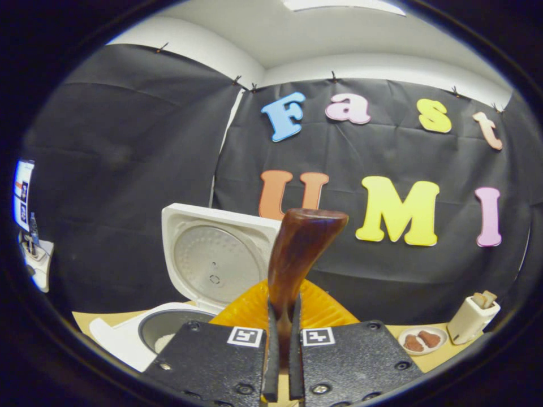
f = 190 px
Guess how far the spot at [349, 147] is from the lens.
748 mm

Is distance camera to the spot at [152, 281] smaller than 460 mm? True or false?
false

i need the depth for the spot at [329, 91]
842 mm

